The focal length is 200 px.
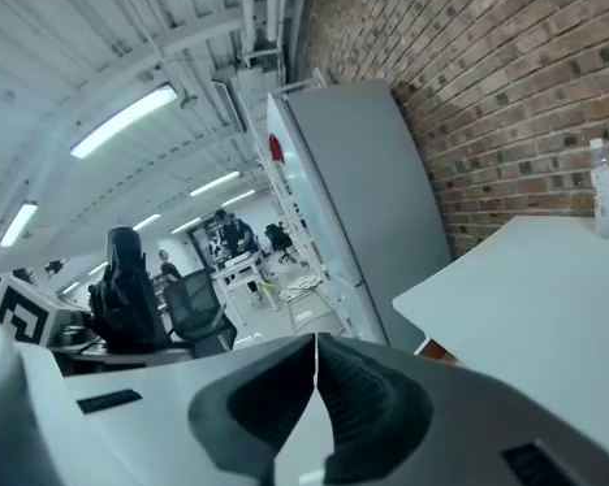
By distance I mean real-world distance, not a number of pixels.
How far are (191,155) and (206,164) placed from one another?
457 millimetres

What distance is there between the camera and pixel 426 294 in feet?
1.361

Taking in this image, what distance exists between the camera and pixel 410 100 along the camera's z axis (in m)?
0.697

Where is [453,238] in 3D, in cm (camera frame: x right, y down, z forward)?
(75.1, -1.9, 83.9)

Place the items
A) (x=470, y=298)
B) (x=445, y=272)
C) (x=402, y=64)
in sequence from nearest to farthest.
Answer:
(x=470, y=298) → (x=445, y=272) → (x=402, y=64)

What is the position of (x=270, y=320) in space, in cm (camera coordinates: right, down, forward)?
(-42.3, 93.7, 230.2)

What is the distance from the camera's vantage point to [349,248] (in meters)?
0.743

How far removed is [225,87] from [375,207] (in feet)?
6.524

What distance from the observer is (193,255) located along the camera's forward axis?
11.385 ft

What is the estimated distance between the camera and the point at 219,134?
2.736 m

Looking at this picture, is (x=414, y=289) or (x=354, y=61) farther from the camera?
(x=354, y=61)

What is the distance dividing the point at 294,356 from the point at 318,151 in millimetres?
716

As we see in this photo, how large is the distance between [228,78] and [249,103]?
880 mm

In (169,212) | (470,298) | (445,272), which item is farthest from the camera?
(169,212)

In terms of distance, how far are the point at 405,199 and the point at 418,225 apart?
0.132 metres

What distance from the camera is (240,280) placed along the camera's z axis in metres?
2.495

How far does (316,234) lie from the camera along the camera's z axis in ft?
3.199

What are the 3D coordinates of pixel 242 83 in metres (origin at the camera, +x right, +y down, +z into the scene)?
(-0.653, -1.600, 1.626)

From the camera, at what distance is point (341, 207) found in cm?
71.8

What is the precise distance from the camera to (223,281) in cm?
241.8

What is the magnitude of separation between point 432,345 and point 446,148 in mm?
756

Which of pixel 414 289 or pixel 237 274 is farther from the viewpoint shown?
pixel 237 274

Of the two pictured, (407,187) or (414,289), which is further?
(407,187)
